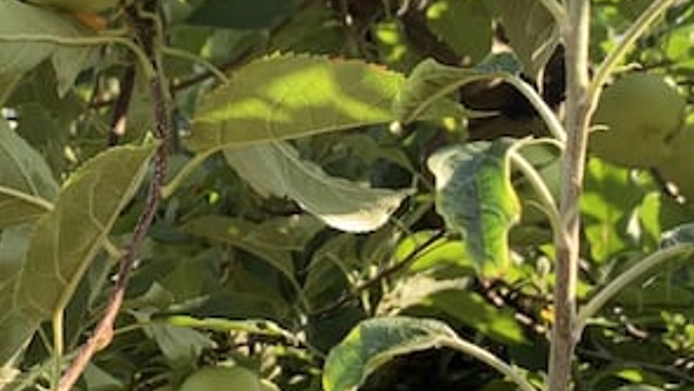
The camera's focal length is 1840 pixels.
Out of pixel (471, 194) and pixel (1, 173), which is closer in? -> Pixel (471, 194).
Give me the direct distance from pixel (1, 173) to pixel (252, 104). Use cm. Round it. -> 9 cm.
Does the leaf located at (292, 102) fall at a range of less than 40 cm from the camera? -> No.
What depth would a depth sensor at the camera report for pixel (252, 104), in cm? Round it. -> 52 cm.
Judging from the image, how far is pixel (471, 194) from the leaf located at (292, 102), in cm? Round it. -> 13 cm.
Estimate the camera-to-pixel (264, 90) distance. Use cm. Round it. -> 51 cm.
